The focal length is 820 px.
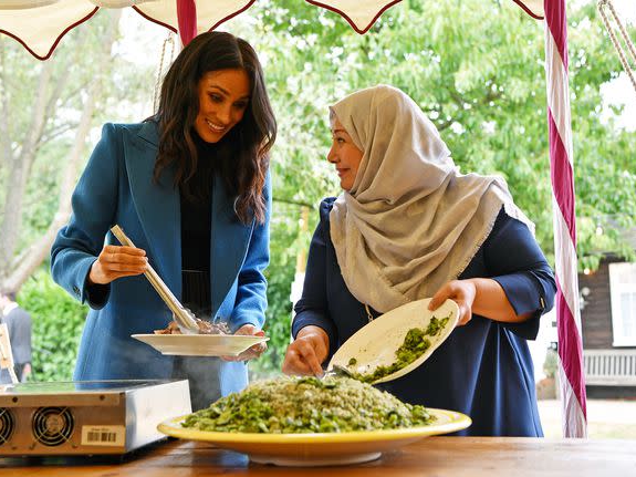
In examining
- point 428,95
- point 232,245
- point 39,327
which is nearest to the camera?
point 232,245

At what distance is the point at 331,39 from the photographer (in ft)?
27.9

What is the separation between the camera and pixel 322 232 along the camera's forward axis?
2.13 meters

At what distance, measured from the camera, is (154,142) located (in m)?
2.16

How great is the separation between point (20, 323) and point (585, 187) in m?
5.92

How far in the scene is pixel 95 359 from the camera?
207 cm

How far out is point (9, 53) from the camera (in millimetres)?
10184

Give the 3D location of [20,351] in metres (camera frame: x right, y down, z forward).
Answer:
(-2.95, 1.12, 8.12)

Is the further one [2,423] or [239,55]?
[239,55]

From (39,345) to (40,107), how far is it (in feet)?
9.77

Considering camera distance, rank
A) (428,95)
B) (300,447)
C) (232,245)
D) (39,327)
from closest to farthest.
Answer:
1. (300,447)
2. (232,245)
3. (428,95)
4. (39,327)

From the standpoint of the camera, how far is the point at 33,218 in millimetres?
11976

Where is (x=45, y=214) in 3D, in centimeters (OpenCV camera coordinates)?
(-396, -35, 1193)

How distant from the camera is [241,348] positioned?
5.81 ft

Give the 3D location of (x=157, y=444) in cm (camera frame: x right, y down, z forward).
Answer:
(-29, 37, 148)

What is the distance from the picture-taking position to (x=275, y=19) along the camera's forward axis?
8.36m

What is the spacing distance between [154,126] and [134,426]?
109cm

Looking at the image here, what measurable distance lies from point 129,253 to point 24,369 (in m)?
6.97

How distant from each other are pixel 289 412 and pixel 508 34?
720 cm

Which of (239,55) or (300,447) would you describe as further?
(239,55)

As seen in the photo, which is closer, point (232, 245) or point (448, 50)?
point (232, 245)

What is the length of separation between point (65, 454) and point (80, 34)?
9.60m

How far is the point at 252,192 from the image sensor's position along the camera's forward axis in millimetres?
2183
